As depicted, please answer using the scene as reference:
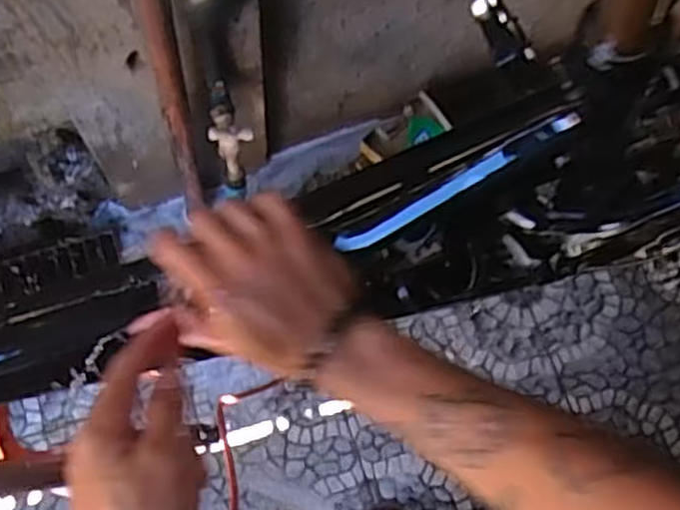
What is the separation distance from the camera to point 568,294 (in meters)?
1.502

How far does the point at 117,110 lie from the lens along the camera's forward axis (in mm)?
1075

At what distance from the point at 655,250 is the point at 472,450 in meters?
0.437

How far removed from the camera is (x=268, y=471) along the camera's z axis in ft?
4.476

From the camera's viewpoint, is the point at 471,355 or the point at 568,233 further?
the point at 471,355

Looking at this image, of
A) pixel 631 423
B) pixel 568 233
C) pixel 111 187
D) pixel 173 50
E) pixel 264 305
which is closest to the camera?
pixel 264 305

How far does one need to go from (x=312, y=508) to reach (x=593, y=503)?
1064 mm

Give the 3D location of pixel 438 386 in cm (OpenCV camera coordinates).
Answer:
(5.4, 7.3, 42.3)

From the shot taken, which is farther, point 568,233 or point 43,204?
point 43,204

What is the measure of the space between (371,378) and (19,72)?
0.821 metres

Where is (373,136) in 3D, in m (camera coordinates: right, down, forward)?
(0.062, -0.224, 1.443)

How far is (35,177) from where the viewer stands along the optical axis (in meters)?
1.240

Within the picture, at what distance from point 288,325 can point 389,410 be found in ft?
0.263

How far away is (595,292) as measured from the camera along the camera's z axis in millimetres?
1508

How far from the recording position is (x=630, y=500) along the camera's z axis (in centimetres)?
35.3

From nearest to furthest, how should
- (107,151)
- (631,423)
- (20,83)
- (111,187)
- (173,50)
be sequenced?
(173,50) < (20,83) < (107,151) < (111,187) < (631,423)

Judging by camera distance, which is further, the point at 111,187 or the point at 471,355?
the point at 471,355

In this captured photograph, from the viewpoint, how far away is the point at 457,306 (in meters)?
1.450

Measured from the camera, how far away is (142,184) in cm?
133.7

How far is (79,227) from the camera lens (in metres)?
1.486

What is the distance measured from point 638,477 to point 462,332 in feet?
3.623

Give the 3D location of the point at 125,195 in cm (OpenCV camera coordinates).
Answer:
(-38.7, -10.8, 132.9)

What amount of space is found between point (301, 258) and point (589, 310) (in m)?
1.144
